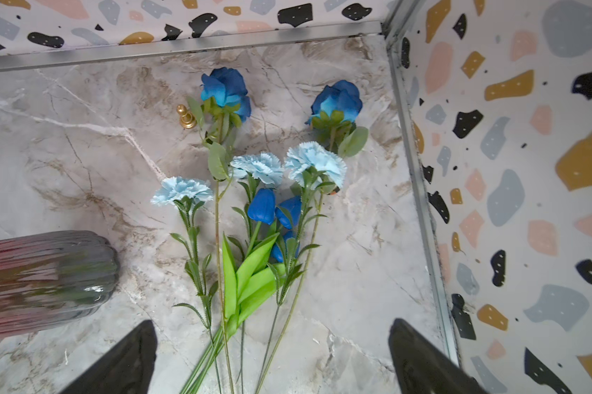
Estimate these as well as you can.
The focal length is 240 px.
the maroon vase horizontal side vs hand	left
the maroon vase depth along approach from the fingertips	3.7 inches
